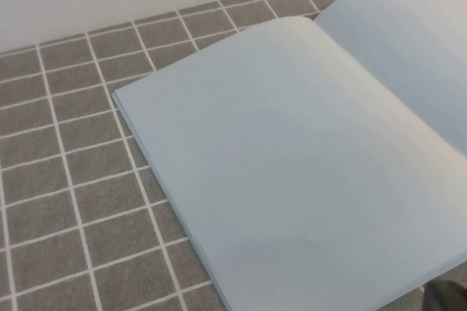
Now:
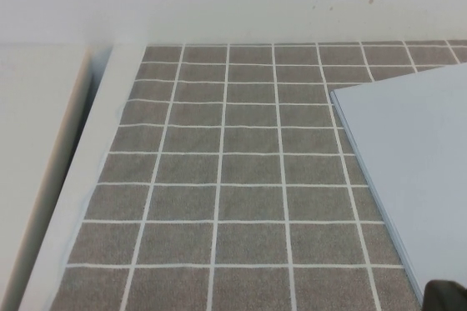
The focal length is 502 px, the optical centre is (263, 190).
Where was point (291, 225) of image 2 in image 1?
[95, 272]
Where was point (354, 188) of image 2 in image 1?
[153, 207]
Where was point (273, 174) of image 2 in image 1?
[67, 216]
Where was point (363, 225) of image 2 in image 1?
[168, 248]
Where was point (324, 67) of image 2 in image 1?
[100, 62]
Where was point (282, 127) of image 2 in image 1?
[66, 153]
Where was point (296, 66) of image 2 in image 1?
[69, 68]
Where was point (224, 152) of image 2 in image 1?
[7, 204]
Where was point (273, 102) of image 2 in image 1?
[51, 123]
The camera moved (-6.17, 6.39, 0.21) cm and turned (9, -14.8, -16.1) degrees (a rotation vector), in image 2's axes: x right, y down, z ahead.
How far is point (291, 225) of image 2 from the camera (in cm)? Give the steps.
Same point in image 1: (95, 272)
Lens distortion: small
Without the rotation = (95, 272) rotated by (-9, 14.8, 16.1) degrees = (200, 316)
Disparity in x = 200 − 291 = -91 px
Pixels from centre = 200 − 263 = -63 px
Depth = (focal length × move right − pixels from centre × move ahead) / disparity = (502 × (-6.17) − (-63) × 0.21) / (-91) = (-3097.34 − (-13.23)) / (-91) = -3084.11 / (-91) = 33.9 cm
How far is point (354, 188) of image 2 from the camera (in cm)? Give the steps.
Same point in image 1: (153, 207)
Lens distortion: small
Without the rotation = (153, 207) rotated by (-9, 14.8, 16.1) degrees = (271, 272)
Disparity in y = 272 − 188 = 84 px
Pixels from centre = 272 − 190 = 82 px
Depth = (focal length × move down − pixels from centre × move ahead) / disparity = (502 × 6.39 − 82 × 0.21) / 84 = (3207.78 − 17.22) / 84 = 3190.56 / 84 = 38.0 cm
